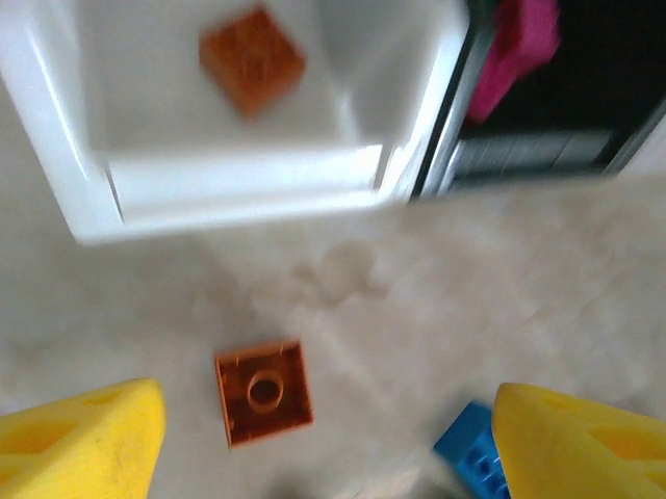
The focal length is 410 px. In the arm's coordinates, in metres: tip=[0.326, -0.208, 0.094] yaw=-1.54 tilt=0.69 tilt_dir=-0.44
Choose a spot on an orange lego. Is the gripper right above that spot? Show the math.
Orange lego: at (265, 391)
Spot straight below the gripper: (272, 369)
Offset right in the picture ≈ -0.002 m
Offset up in the picture ≈ -0.008 m
Picture right, in the arm's axes = (cos(yaw), sin(yaw)) = (cos(-1.54), sin(-1.54)) = (0.031, -1.000)
Picture up, in the arm's axes = (-sin(yaw), cos(yaw)) = (1.000, 0.031)
Move = offset right × picture right + offset up × picture up = -0.002 × (0.031, -1.000) + (-0.008) × (1.000, 0.031) = (-0.008, 0.002) m
New position = tip + move = (0.326, -0.208) + (-0.008, 0.002) = (0.318, -0.206) m
Length of the move = √((-0.008)² + 0.002²) = 0.008 m
Lined up (within 0.02 m)? 0.008 < 0.02, so yes
